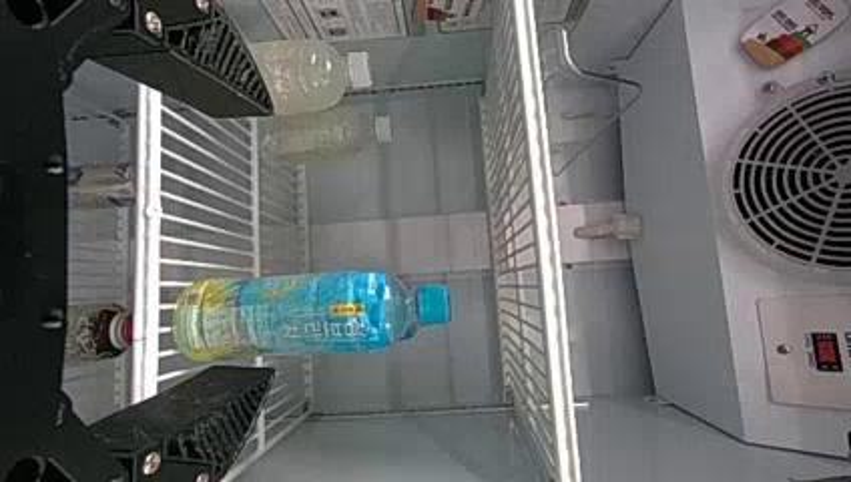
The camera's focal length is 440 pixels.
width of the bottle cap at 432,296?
~2.4 centimeters
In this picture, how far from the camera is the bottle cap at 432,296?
~33.5 centimeters
